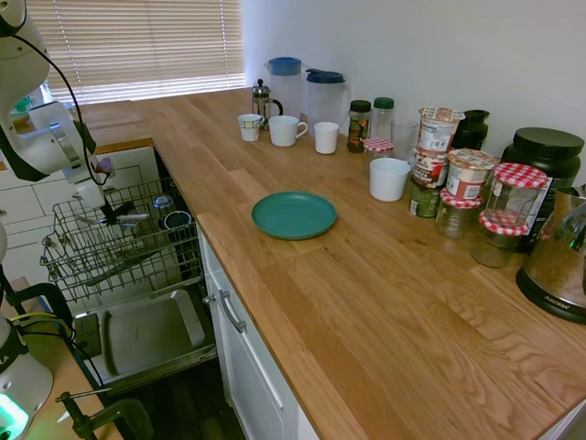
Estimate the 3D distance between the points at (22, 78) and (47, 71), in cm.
4.4
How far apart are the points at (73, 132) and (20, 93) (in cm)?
15.5
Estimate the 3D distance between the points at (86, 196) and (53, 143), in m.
0.16
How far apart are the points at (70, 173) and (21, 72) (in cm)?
30.7
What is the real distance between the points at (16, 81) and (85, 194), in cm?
33.1
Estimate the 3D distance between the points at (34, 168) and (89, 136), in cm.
13.3
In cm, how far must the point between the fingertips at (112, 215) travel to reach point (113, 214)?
1.4
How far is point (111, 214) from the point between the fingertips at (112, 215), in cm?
1.4
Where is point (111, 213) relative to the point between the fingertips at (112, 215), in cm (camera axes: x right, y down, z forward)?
0.6, -0.8, -1.7
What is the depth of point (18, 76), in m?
0.62
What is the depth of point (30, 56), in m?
0.61
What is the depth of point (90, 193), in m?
0.91
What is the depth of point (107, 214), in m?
1.04
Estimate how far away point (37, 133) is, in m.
0.78
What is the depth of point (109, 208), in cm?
103.0
